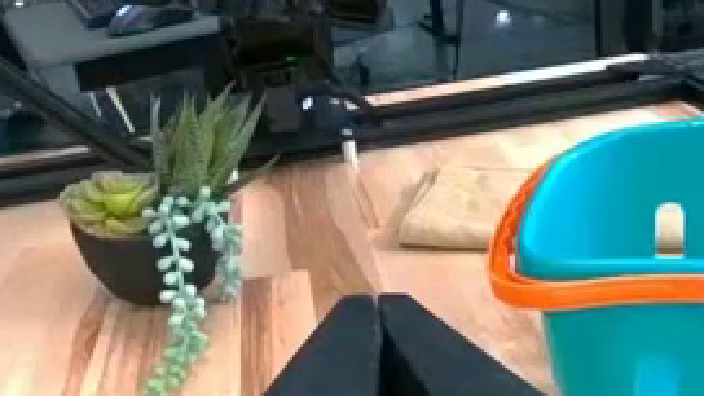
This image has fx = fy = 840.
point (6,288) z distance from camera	57.4 centimetres
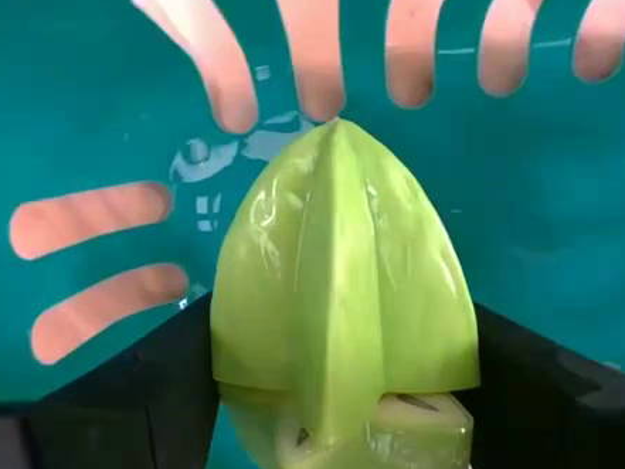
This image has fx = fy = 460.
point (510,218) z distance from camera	14.2 centimetres
